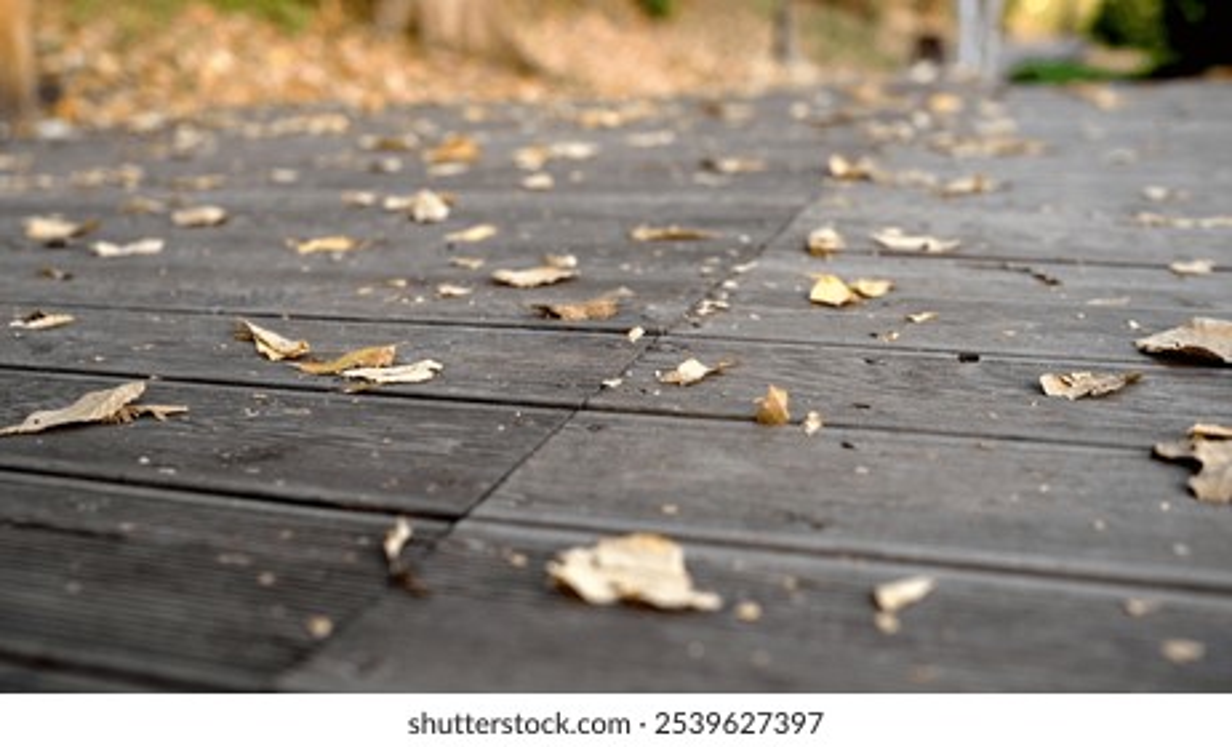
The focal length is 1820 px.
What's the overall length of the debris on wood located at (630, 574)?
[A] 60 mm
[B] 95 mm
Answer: [A]
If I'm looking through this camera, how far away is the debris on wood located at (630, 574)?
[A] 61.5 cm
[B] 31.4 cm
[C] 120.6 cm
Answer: [A]
